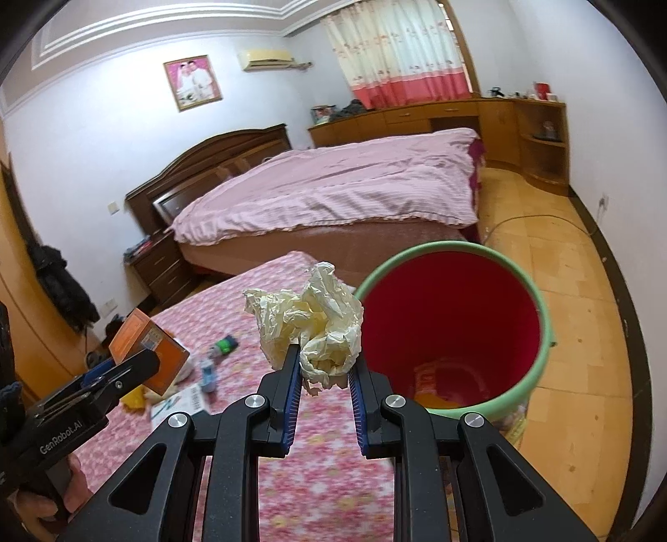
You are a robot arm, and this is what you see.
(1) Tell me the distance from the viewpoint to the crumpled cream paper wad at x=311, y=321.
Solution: roughly 4.5 inches
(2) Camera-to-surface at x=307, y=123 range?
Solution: roughly 123.9 inches
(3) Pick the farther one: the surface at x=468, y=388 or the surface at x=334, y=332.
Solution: the surface at x=468, y=388
